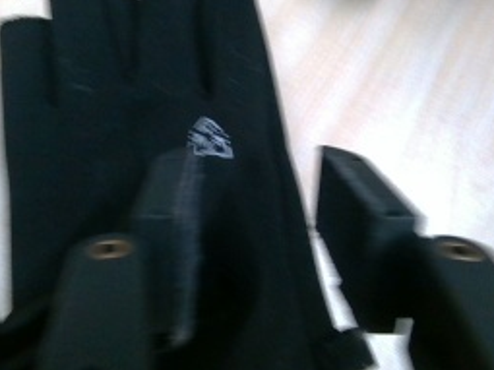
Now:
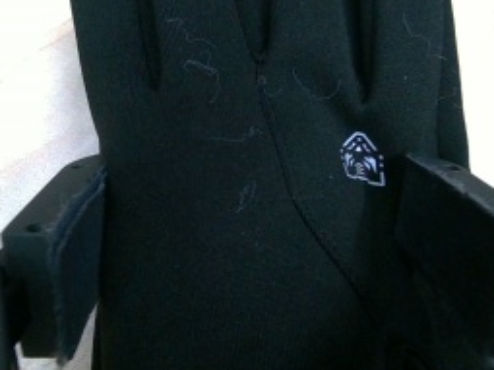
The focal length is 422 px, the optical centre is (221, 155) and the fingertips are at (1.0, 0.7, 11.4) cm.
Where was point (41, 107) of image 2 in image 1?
out of view
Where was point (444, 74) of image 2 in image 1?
[264, 82]
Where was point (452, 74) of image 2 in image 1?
[269, 82]
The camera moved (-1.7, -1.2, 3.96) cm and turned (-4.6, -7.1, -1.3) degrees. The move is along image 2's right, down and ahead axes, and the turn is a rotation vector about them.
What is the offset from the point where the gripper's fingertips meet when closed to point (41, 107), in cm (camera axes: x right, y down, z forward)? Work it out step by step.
Match in image 1: out of view, so can't triangulate
Estimated depth ≈ 11.9 cm
Right of the camera = (x − centre x) × depth / focal length = (41 − 221) × 11.9 / 422 = -5.1 cm
Down from the camera = (y − centre y) × depth / focal length = (107 − 155) × 11.9 / 422 = -1.4 cm
From the fingertips = (right, down, depth) − fingertips = (-5.1, -1.4, 11.9) − (1.0, 0.7, 11.4) = (-6.1, -2.1, 0.5) cm
Between the fingers? no
